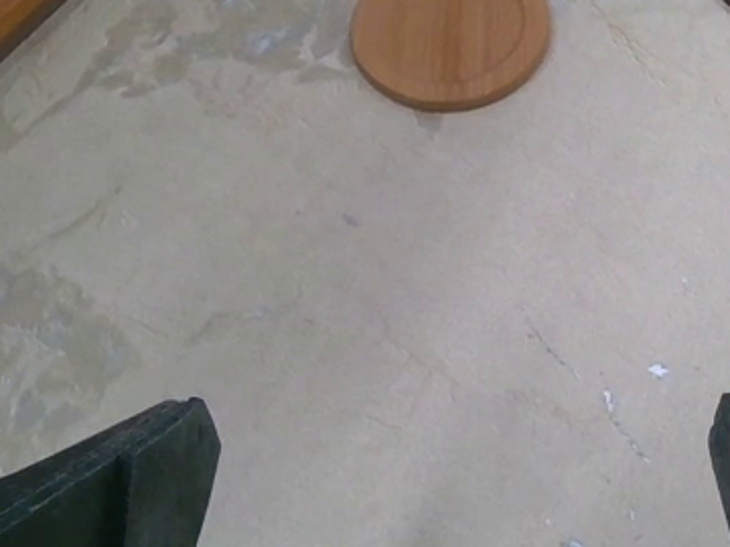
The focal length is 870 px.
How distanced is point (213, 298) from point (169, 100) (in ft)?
0.343

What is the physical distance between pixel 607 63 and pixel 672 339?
0.133m

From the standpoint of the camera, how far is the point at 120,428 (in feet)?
0.430

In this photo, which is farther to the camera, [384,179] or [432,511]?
[384,179]

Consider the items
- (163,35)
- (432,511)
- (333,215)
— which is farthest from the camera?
(163,35)

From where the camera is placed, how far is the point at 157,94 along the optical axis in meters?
0.410

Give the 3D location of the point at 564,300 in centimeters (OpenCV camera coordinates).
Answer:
(7.6, 1.0, 32.5)

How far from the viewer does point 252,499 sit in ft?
1.037

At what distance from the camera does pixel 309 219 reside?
0.364 meters

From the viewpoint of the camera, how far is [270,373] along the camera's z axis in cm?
33.6

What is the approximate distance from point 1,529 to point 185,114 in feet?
1.060

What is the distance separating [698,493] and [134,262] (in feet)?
0.773

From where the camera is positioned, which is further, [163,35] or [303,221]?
[163,35]

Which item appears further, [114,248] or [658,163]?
[114,248]

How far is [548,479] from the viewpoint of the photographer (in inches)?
11.69

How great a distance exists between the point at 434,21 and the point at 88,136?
0.528ft

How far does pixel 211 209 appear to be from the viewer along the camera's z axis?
37.5cm

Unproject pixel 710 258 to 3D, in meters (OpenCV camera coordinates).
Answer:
(0.134, -0.006, 0.321)

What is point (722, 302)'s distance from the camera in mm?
312

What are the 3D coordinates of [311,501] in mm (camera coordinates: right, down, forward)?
(-17, 79, 311)

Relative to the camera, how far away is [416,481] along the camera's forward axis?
12.07 inches

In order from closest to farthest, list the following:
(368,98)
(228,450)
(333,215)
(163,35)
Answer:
(228,450) < (333,215) < (368,98) < (163,35)

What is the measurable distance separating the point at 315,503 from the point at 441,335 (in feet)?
0.247
